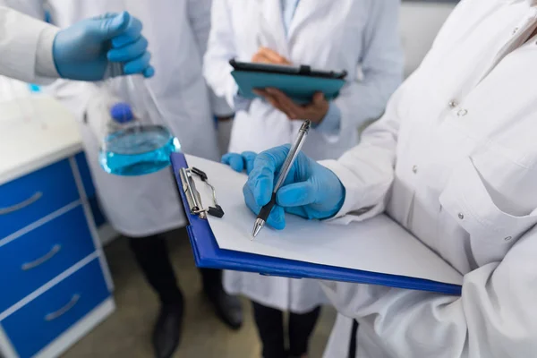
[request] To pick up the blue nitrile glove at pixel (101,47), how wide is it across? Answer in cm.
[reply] Around 10.0 centimeters across.
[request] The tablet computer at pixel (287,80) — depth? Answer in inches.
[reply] Somewhere near 29.7 inches.
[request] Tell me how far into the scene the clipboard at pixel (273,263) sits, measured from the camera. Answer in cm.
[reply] Depth: 46.6 centimeters.
